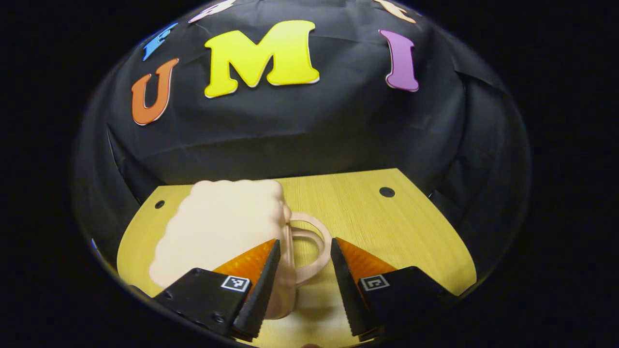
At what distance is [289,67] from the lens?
327 millimetres

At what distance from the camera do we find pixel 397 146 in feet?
1.67

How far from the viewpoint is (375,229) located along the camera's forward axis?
1.080ft

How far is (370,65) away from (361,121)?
21.8 cm

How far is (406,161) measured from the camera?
55.3 cm

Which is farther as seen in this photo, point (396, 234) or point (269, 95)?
point (269, 95)

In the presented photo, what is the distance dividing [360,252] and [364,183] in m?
0.41

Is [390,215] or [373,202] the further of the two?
[373,202]

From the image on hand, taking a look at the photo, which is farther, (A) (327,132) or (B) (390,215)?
(A) (327,132)

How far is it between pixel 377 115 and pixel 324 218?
0.39 metres

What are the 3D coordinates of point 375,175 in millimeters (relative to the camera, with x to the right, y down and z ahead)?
(247, -5, 530)

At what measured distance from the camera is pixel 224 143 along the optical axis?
0.43 meters

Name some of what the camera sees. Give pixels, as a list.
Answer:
- pale pink soft-sided suitcase (220, 226)

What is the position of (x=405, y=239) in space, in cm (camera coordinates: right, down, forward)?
(23.3, 17.1, 29.1)

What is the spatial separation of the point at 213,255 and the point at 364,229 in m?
0.32

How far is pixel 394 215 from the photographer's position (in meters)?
0.36

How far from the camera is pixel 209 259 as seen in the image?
10.7cm

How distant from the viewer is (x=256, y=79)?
33.6 centimetres
